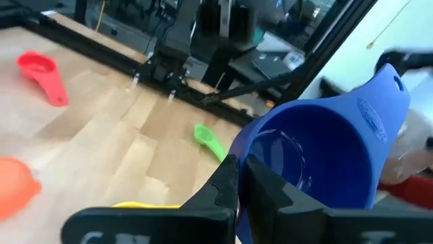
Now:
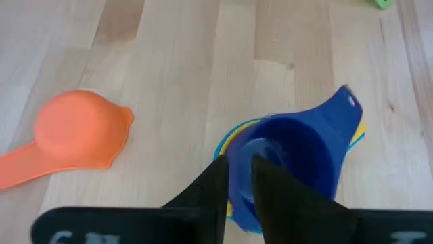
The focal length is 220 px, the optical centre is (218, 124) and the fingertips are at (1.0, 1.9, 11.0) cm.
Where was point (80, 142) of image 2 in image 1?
out of view
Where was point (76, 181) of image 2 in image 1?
out of view
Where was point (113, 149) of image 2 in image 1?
[11, 208]
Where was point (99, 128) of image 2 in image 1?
[15, 186]
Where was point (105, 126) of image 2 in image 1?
[20, 186]
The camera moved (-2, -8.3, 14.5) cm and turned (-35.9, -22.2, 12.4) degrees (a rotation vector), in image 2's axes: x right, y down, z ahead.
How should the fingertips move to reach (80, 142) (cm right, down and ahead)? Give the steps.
In image 1: out of view, so can't triangulate
Depth by eye: about 17.9 cm
Right of the camera: about -11.4 cm
Down from the camera: about 1.5 cm
From the fingertips = (right, down, depth) - fingertips = (-11.4, 1.5, 17.9) - (1.0, 1.9, 11.0) = (-12.4, -0.4, 6.9) cm
Would closing now pinch that exact spot? no
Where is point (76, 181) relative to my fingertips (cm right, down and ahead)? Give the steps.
In image 1: out of view, so can't triangulate
Depth by eye: about 20.5 cm
Right of the camera: about -13.4 cm
Down from the camera: about 5.3 cm
From the fingertips = (right, down, depth) - fingertips = (-13.4, 5.3, 20.5) - (1.0, 1.9, 11.0) = (-14.4, 3.4, 9.5) cm
Would closing now pinch that exact spot? no
